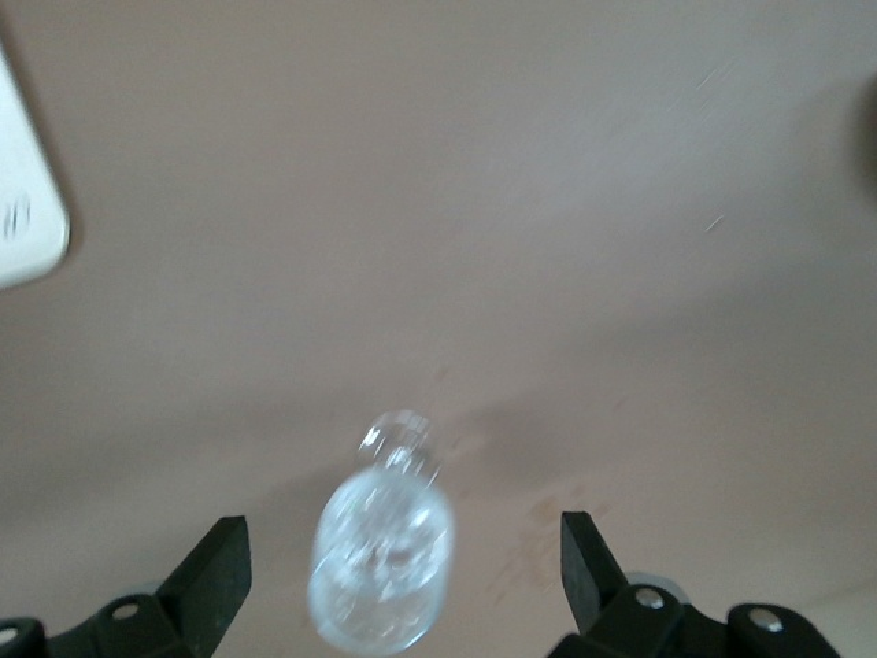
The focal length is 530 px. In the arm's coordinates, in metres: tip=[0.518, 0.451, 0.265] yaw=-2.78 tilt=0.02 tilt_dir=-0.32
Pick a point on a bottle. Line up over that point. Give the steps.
Bottle: pixel (385, 528)
Where the gripper would land: (430, 368)
Offset right in the image ≈ -0.022 m
Offset up in the image ≈ -0.062 m
Image right, in the arm's axes = (cos(yaw), sin(yaw)) = (cos(-2.78), sin(-2.78)) = (-0.935, -0.354)
Image up, in the arm's axes = (-sin(yaw), cos(yaw)) = (0.354, -0.935)
Move = offset right · image right + offset up · image up = -0.022 · (-0.935, -0.354) + (-0.062) · (0.354, -0.935) = (-0.001, 0.066) m
Goal = tip + move = (0.518, 0.451) + (-0.001, 0.066) = (0.517, 0.517) m
Length of the move = √((-0.001)² + 0.066²) = 0.066 m
Lined up to begin with (within 0.02 m)? 0.066 ≥ 0.02, so no
